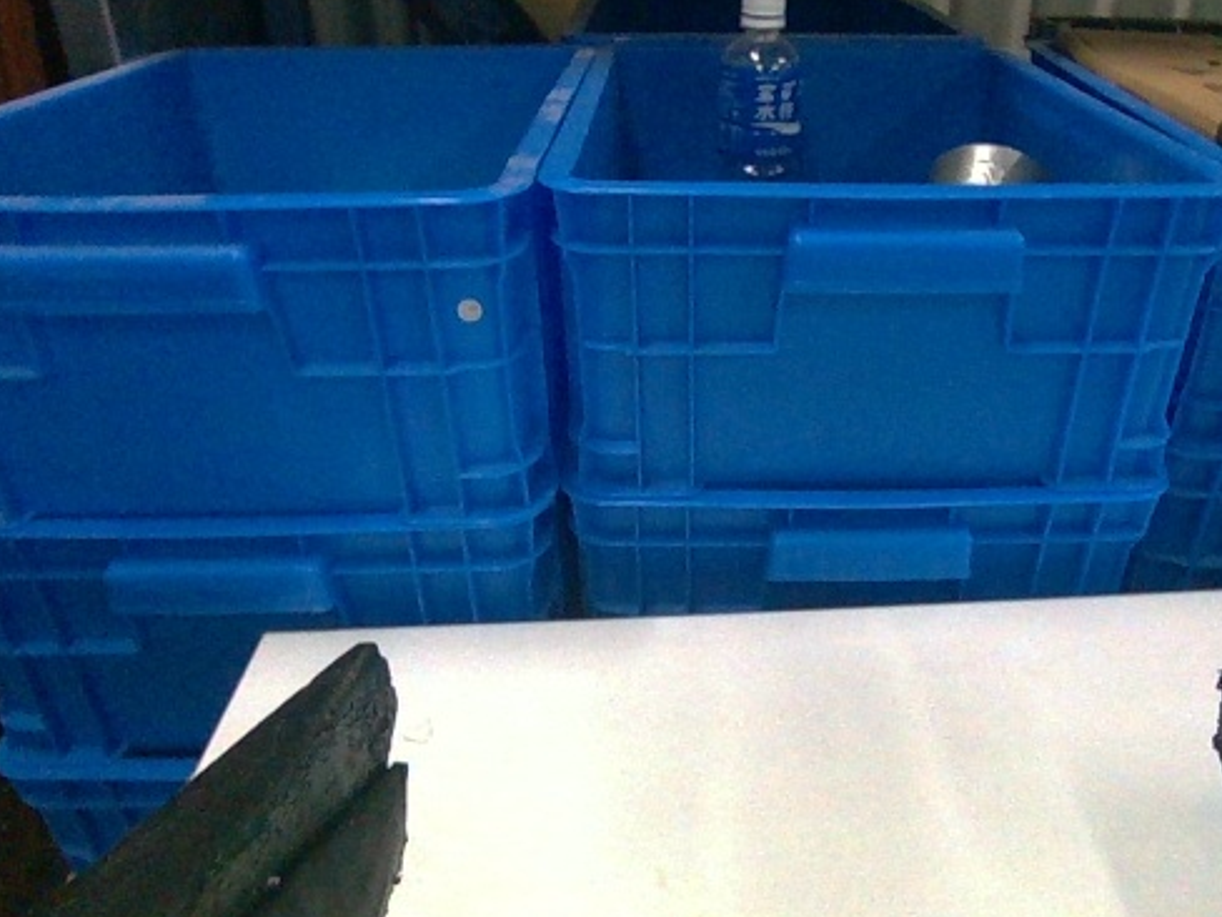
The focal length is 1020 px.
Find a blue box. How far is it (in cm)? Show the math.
Location: (855, 324)
Edge pixels: (564, 264), (1210, 264)
Size in pixels = 1210 - 564 = 646 px
Physical size ≈ 29.4 cm
Distance = focal length × physical size / size in pixels = 1020 × 29.4 / 646 = 46.4 cm
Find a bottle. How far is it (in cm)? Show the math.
Location: (762, 81)
Edge pixels: (719, 82), (800, 82)
Size in pixels = 800 - 719 = 81 px
Physical size ≈ 5.7 cm
Distance = focal length × physical size / size in pixels = 1020 × 5.7 / 81 = 71.8 cm
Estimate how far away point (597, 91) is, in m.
0.613
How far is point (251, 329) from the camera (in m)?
0.427
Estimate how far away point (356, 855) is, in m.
0.092
